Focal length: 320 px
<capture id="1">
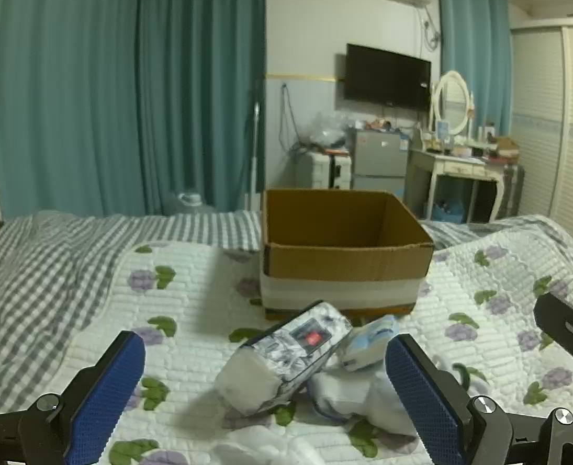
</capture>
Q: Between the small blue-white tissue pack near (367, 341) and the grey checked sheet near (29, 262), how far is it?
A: About 47.6 centimetres, straight-line.
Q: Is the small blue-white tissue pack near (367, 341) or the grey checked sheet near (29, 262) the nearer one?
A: I'd say the small blue-white tissue pack.
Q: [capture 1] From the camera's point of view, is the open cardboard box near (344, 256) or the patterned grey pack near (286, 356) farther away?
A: The open cardboard box is the more distant one.
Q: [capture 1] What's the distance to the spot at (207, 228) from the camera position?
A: Its depth is about 61.7 centimetres.
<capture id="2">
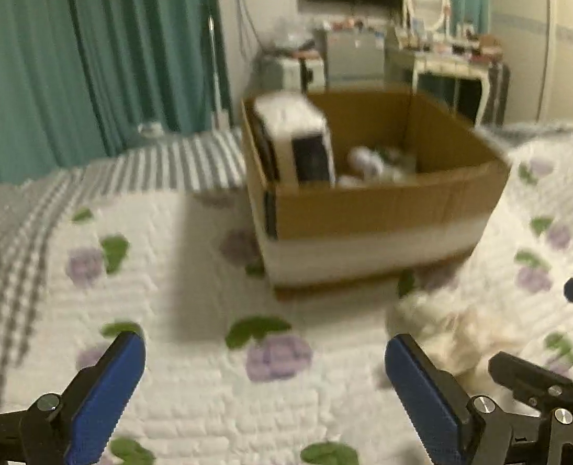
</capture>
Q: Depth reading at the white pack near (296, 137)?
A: I'd say 23.3 centimetres.
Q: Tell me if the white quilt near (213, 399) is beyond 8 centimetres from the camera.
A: Yes.
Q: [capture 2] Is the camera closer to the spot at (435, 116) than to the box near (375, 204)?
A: No.
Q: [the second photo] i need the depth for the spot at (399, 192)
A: 20.1 centimetres, roughly.
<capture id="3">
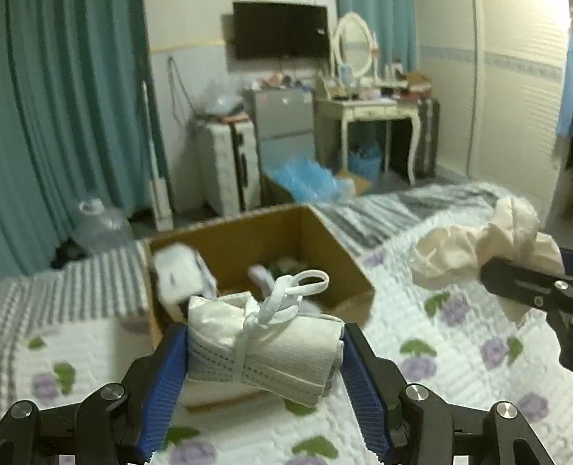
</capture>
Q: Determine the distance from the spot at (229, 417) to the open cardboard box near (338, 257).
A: Straight line: 21.5 centimetres.
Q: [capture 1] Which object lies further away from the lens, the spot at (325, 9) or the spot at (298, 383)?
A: The spot at (325, 9).
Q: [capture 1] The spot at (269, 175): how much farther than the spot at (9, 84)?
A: by 167.1 centimetres
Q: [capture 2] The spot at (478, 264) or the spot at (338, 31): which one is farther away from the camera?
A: The spot at (338, 31) is the more distant one.
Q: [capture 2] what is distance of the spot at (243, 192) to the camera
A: The spot at (243, 192) sits about 36.3 centimetres away.
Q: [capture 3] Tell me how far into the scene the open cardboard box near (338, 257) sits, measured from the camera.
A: Roughly 36.6 centimetres.
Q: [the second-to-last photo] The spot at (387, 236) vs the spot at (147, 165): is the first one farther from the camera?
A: No.
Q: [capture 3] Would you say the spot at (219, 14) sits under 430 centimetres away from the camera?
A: Yes.
